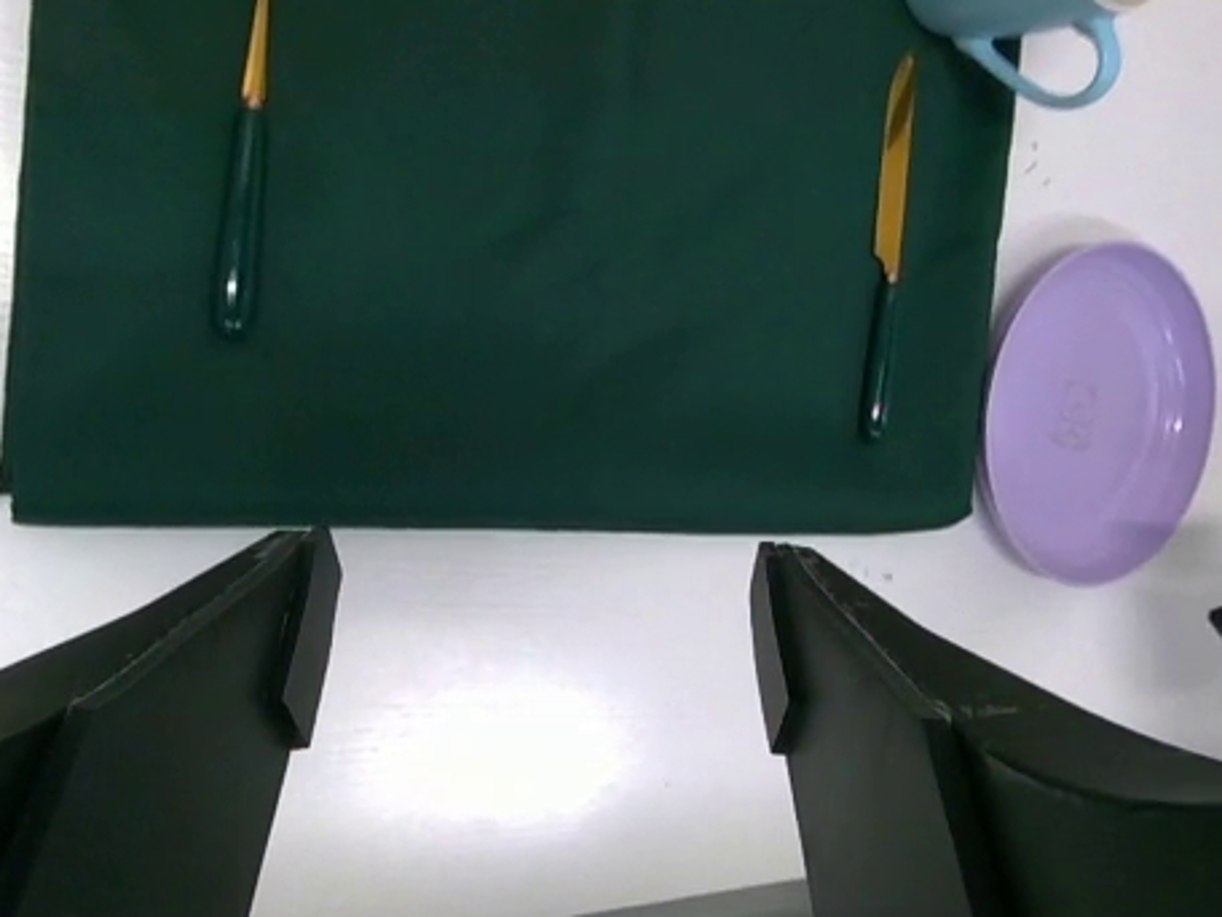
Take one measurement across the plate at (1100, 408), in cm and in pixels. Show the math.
Real size ≈ 19.8 cm
Edge pixels: (1100, 245), (1100, 580)
Size in the image = 580 - 245 = 335 px
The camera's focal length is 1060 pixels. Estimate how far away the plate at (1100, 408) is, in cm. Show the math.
Depth = focal length × real size / size in the image = 1060 × 19.8 / 335 = 62.7 cm
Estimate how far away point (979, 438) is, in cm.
57.9
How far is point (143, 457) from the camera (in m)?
0.376
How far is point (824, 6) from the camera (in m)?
0.499
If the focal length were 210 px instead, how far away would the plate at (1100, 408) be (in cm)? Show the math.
Depth = focal length × real size / size in the image = 210 × 19.8 / 335 = 12.4 cm
